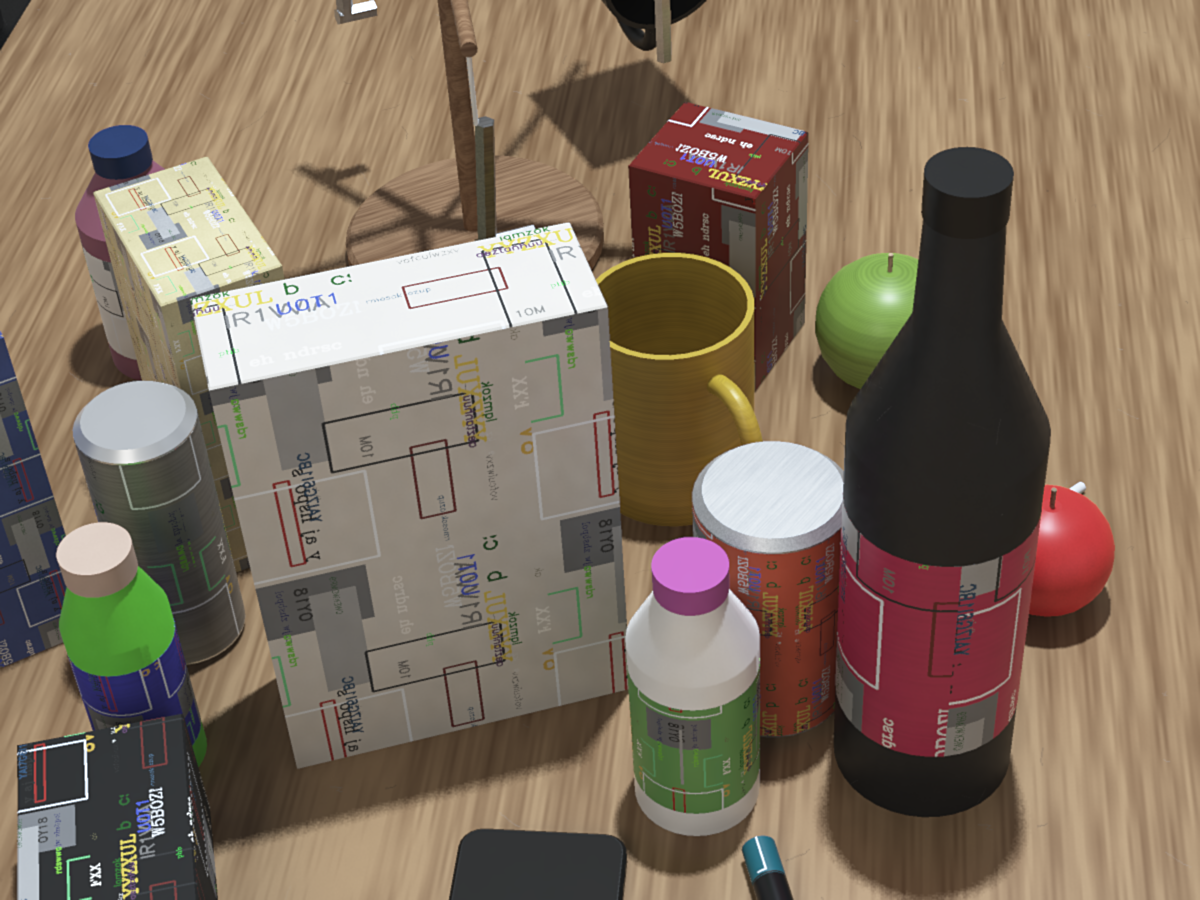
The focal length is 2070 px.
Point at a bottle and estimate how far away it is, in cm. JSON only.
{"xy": [694, 694], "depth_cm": 81.0}
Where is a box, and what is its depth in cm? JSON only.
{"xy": [426, 487], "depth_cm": 82.1}
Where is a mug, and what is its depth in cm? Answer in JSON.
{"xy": [681, 390], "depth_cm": 95.1}
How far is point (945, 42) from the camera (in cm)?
132.4
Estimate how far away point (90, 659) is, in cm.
84.7
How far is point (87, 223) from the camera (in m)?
1.055
